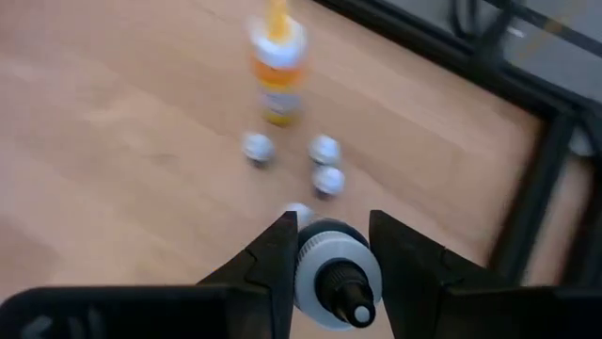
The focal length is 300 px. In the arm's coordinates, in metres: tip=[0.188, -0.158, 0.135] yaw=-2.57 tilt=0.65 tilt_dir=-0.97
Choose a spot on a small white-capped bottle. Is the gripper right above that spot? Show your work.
Small white-capped bottle: at (331, 268)
Where the gripper would land: (331, 223)
Gap right in the image ≈ -0.002 m
Gap up in the image ≈ -0.016 m
Image right, in the arm's axes = (cos(yaw), sin(yaw)) = (cos(-2.57), sin(-2.57)) = (-0.841, -0.541)
Image up, in the arm's axes = (-sin(yaw), cos(yaw)) = (0.541, -0.841)
Move = gap right × image right + gap up × image up = -0.002 × (-0.841, -0.541) + (-0.016) × (0.541, -0.841) = (-0.007, 0.015) m
New position = tip + move = (0.188, -0.158) + (-0.007, 0.015) = (0.181, -0.143) m
Length of the move = √((-0.007)² + 0.015²) = 0.017 m
Lined up (within 0.02 m)? 0.017 < 0.02, so yes
